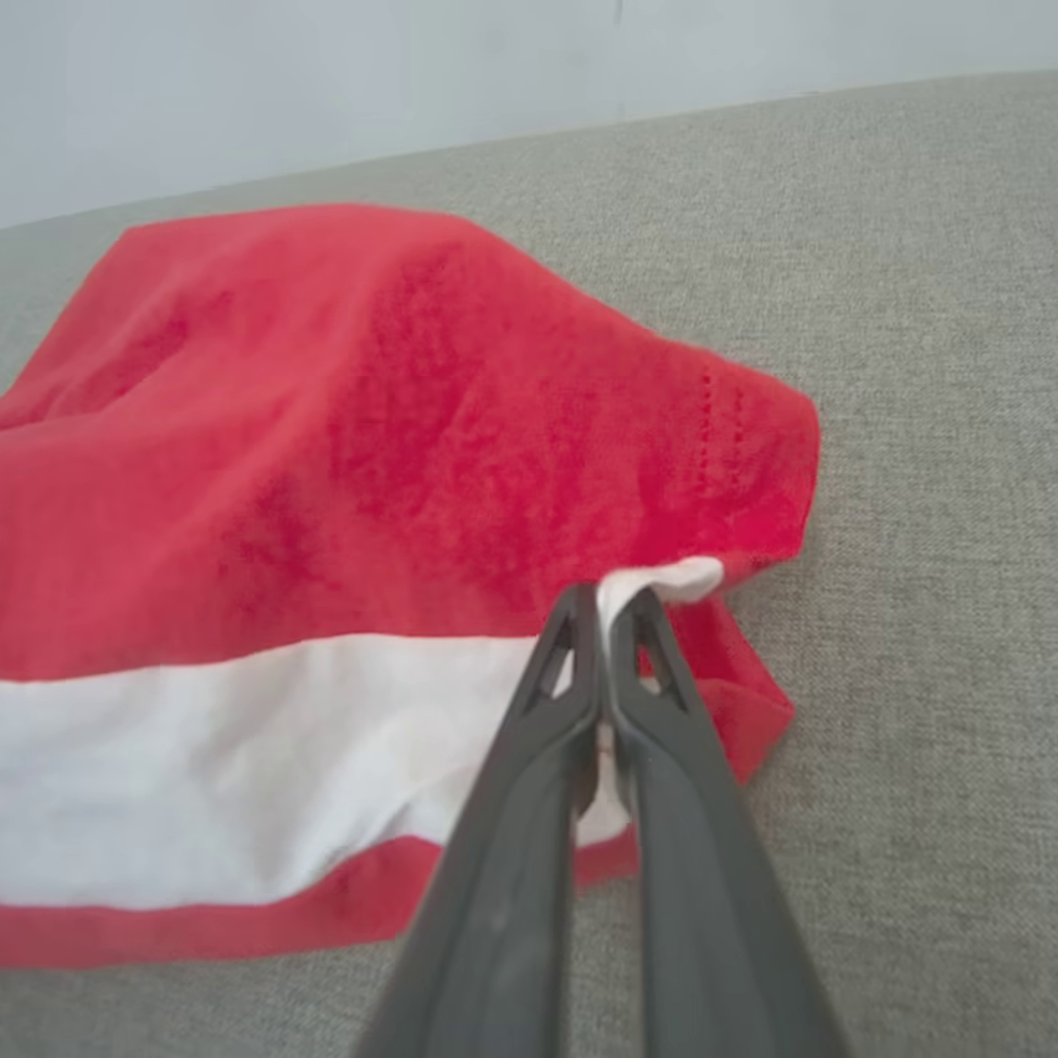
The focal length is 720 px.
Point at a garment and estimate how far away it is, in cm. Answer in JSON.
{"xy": [110, 651], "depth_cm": 10.8}
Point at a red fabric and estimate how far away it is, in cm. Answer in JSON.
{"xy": [332, 435], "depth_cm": 11.0}
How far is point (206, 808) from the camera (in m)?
0.108
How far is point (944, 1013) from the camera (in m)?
0.107
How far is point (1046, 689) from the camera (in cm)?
12.7
